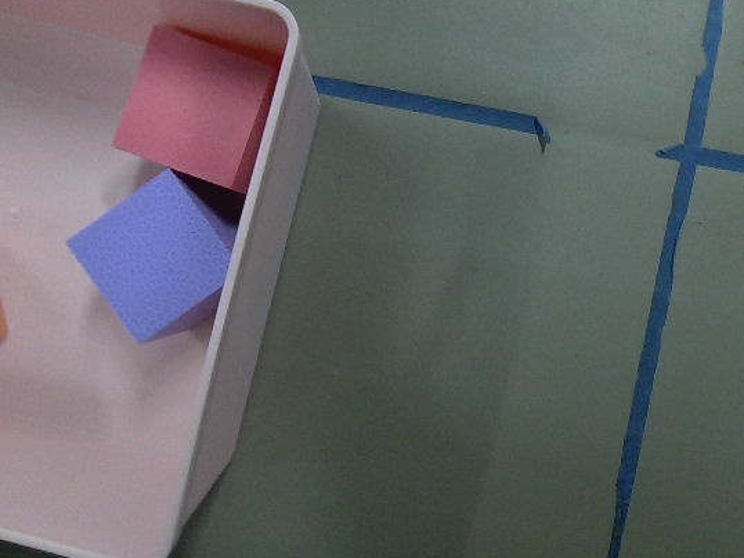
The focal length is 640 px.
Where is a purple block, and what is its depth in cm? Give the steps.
Pixel: (155, 254)
Endpoints: (108, 300), (221, 218)
Size in the image = sqrt((221 - 108)^2 + (300 - 218)^2) = 140 px
Real size: about 6.4 cm
Distance from the camera = focal length * real size / size in the image = 640 * 6.4 / 140 = 29.3 cm
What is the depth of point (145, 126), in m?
0.304
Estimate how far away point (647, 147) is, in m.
0.363
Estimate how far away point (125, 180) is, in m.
0.363
